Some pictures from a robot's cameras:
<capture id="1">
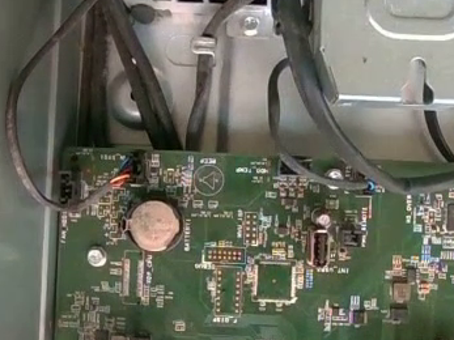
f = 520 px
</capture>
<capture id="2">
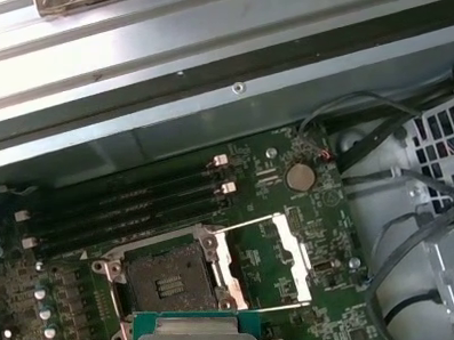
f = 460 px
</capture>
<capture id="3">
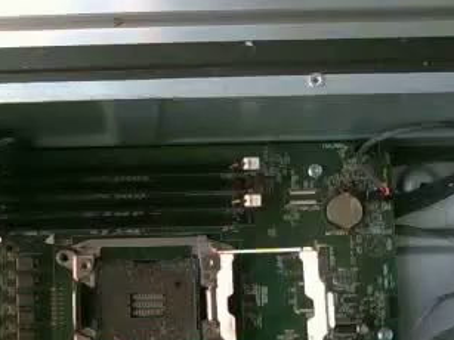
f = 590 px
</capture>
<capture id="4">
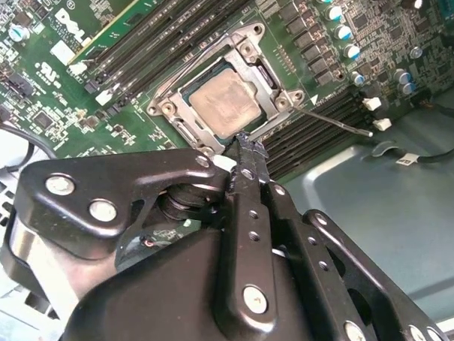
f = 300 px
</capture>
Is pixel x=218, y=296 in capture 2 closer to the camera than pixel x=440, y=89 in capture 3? nope
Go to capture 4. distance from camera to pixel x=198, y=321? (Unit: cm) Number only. 6.0
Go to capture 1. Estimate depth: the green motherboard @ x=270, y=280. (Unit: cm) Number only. 20.8
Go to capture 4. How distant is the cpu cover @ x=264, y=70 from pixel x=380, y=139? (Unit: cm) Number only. 10.7
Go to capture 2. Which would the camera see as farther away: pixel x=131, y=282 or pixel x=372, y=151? pixel x=372, y=151
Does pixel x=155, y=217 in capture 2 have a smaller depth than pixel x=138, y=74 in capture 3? nope
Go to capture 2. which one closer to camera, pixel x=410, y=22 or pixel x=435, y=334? pixel x=410, y=22
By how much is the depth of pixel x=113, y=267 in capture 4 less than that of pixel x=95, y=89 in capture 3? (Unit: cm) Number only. 12.2
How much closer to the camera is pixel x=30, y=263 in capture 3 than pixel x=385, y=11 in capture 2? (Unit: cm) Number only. 5.9
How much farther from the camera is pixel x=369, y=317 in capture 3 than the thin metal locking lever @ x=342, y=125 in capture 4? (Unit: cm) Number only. 11.8
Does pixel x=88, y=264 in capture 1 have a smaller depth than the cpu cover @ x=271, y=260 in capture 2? yep
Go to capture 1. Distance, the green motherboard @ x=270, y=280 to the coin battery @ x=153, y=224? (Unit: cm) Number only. 5.2
